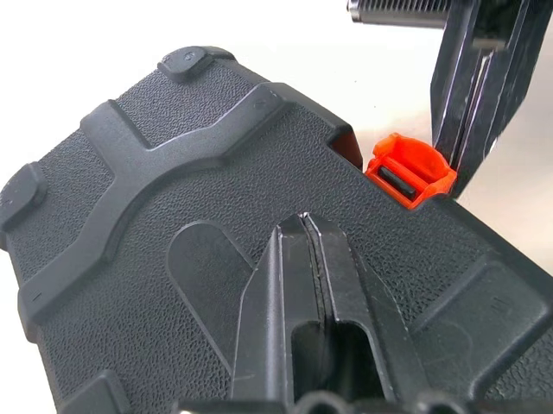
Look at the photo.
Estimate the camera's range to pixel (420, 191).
11.4 centimeters
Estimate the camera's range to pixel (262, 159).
12.8 centimeters
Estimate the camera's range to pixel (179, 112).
15.1 centimeters
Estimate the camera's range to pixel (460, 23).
11.3 centimeters
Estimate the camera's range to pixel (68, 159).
15.8 centimeters
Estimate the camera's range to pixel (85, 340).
11.8 centimeters
